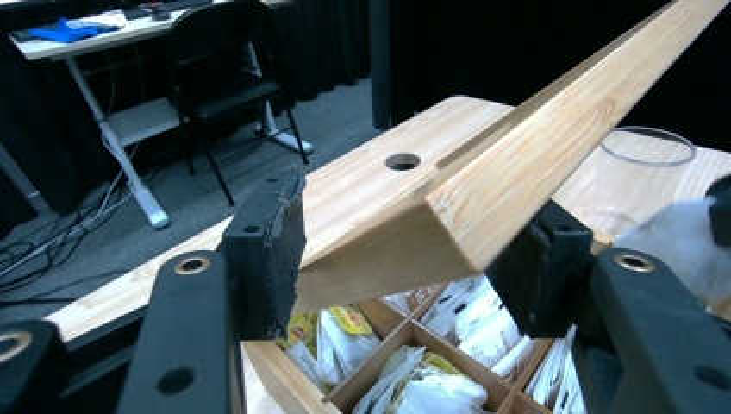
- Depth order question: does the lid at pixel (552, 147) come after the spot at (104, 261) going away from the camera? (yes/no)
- No
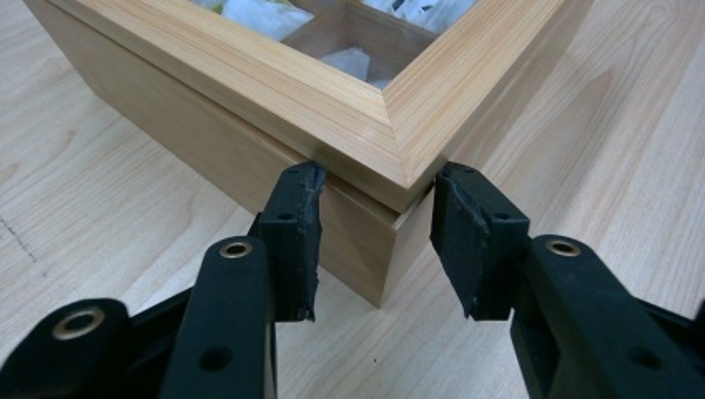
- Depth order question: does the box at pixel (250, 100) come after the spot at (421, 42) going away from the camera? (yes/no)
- No
